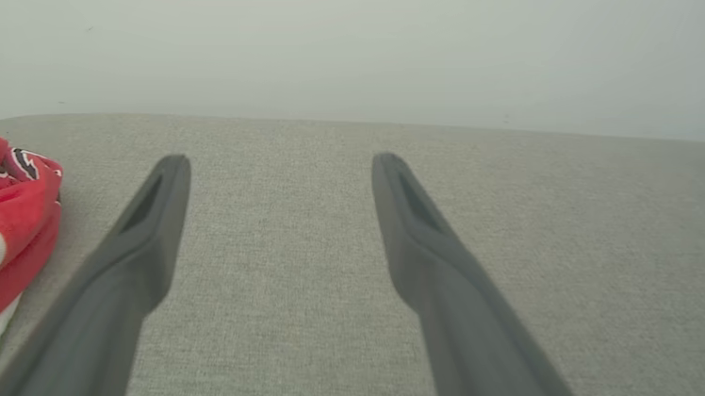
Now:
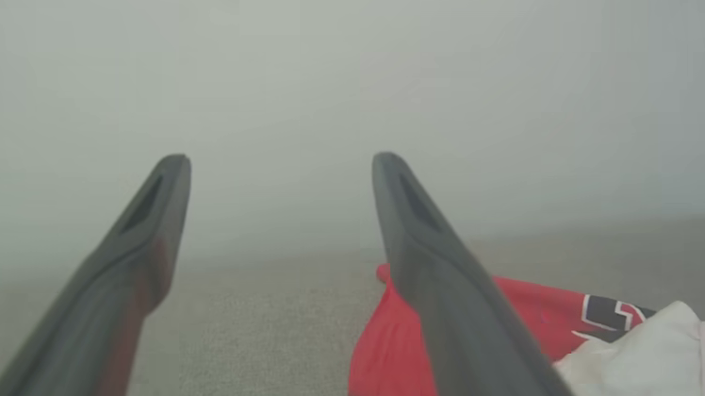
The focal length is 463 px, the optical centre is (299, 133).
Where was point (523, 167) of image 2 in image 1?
[601, 71]
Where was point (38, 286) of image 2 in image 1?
[134, 114]
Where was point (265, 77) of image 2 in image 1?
out of view
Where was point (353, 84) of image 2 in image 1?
out of view
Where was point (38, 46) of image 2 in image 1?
out of view
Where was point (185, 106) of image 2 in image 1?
out of view
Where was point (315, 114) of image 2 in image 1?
out of view
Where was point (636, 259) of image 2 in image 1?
out of view
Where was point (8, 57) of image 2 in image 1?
out of view
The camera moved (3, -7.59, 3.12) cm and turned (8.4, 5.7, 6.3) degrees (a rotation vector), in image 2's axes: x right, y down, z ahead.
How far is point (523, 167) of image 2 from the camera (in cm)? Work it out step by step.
Same point in image 1: (601, 71)
Lens distortion: small
Without the rotation = (601, 71) rotated by (-8.4, -5.7, -6.3) degrees = (532, 113)
Parallax in y = 113 - 167 = -54 px
Pixels from centre = 113 - 133 = -20 px
Depth = (focal length · move down - pixels from centre · move ahead) / parallax = (463 · (-7.59) - (-20) · 3.12) / (-54) = (-3514.17 - (-62.4)) / (-54) = -3451.77 / (-54) = 63.9 cm
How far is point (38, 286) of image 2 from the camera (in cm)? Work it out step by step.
Same point in image 1: (134, 114)
Lens distortion: small
Without the rotation = (134, 114) rotated by (-8.4, -5.7, -6.3) degrees = (81, 204)
Parallax in y = 204 - 286 = -82 px
Pixels from centre = 204 - 133 = 71 px
Depth = (focal length · move down - pixels from centre · move ahead) / parallax = (463 · (-7.59) - 71 · 3.12) / (-82) = (-3514.17 - 221.52) / (-82) = -3735.69 / (-82) = 45.6 cm
